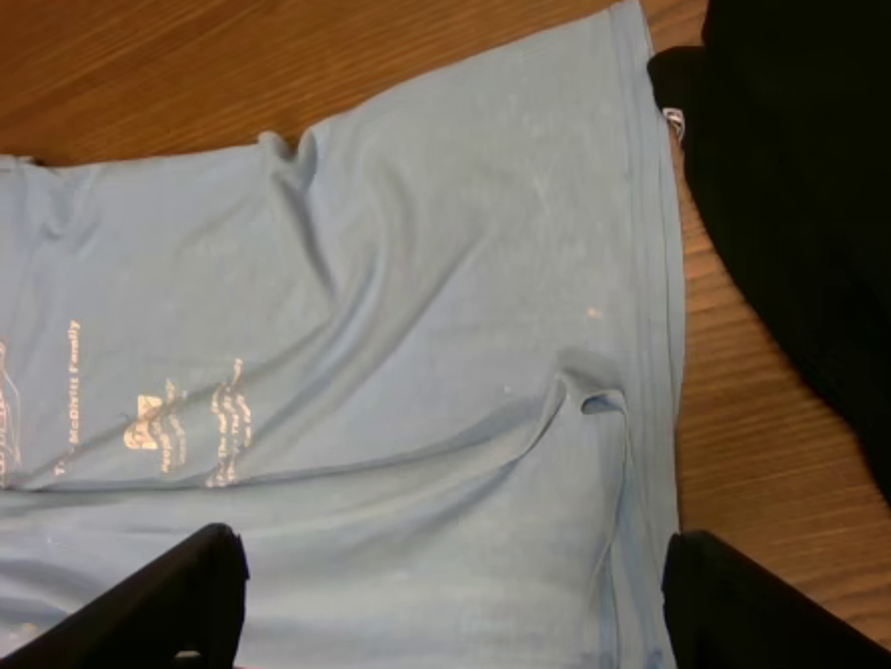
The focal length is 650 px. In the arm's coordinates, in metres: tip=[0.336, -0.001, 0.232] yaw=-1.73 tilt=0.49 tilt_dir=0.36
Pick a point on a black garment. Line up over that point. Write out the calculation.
Black garment: pixel (883, 93)
Spot straight below the gripper: (575, 389)
Offset right in the image ≈ 0.133 m
Offset up in the image ≈ 0.136 m
Image right, in the arm's axes = (cos(yaw), sin(yaw)) = (cos(-1.73), sin(-1.73)) = (-0.159, -0.987)
Image up, in the arm's axes = (-sin(yaw), cos(yaw)) = (0.987, -0.159)
Move = offset right × image right + offset up × image up = 0.133 × (-0.159, -0.987) + 0.136 × (0.987, -0.159) = (0.113, -0.153) m
Goal = tip + move = (0.336, -0.001) + (0.113, -0.153) = (0.449, -0.154) m
Length of the move = √(0.113² + (-0.153)²) = 0.190 m
Already lined up (within 0.02 m)? 0.190 ≥ 0.02, so no
